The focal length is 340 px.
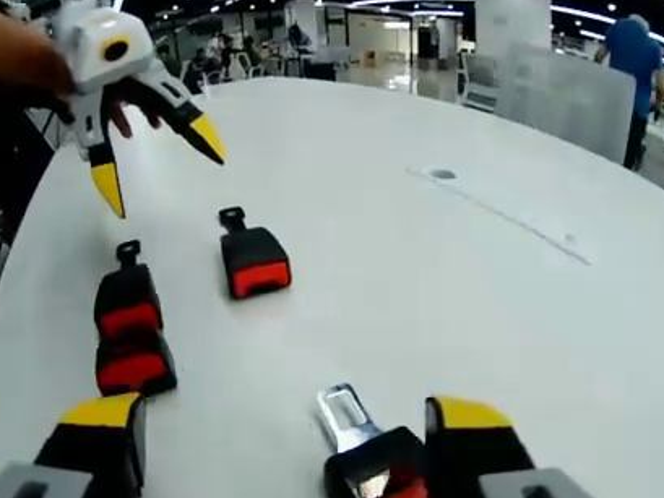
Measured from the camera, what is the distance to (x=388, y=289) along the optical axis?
279 mm

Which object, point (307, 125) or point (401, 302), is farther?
point (307, 125)

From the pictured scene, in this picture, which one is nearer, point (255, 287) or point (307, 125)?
point (255, 287)

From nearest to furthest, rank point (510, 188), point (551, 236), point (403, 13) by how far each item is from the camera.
point (551, 236) < point (510, 188) < point (403, 13)

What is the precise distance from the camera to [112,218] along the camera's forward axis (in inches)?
14.98

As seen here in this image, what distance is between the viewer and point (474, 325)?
0.244 meters

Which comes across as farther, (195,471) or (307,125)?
(307,125)

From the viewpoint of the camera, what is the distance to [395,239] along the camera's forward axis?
1.120 feet

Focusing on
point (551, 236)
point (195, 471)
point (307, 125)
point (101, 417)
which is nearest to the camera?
point (101, 417)

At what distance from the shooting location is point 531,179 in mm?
502

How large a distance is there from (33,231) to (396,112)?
851 mm

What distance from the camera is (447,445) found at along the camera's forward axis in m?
0.083

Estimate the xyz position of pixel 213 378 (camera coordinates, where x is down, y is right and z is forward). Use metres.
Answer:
(0.084, -0.074, 0.201)

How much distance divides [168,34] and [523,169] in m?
6.501

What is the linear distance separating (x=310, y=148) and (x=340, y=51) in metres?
5.838

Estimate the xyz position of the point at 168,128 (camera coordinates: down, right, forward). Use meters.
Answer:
(-0.320, -0.419, 0.788)

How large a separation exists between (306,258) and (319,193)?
13.8 centimetres

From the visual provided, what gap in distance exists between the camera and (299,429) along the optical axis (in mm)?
176

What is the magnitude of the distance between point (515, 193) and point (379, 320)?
333 mm

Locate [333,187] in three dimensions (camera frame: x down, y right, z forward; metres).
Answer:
(-0.080, 0.003, 0.443)

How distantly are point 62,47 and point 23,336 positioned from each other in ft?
0.852

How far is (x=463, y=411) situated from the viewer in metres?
0.098

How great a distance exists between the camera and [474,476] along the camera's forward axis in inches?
2.69
